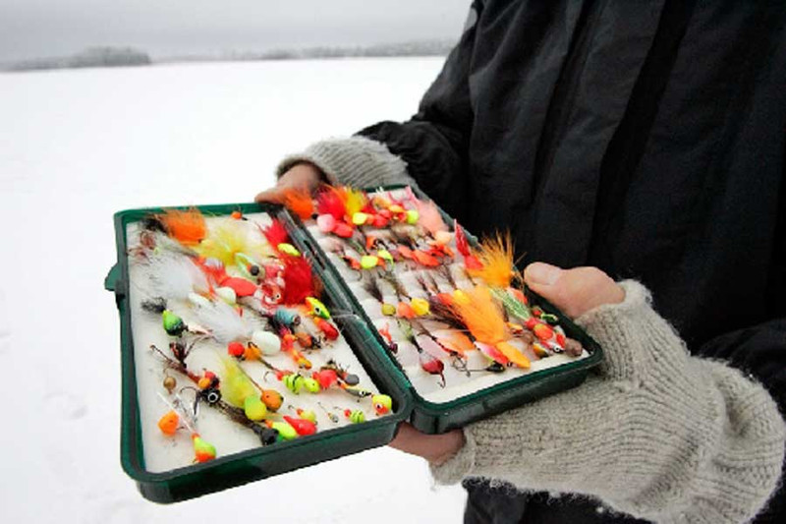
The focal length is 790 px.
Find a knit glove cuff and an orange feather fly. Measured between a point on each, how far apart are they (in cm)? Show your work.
Knit glove cuff: pixel (353, 162), depth: about 44.2 cm
Orange feather fly: pixel (487, 322), depth: about 33.7 cm
Difference in the image plane: about 10.3 cm
Depth difference = 44.2 - 33.7 = 10.5 cm
Distance = sqrt(difference in the image plane^2 + depth difference^2) = sqrt(10.3^2 + 10.5^2) = 14.7 cm
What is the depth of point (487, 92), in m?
0.412
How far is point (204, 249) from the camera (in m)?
0.378
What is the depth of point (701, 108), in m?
0.337
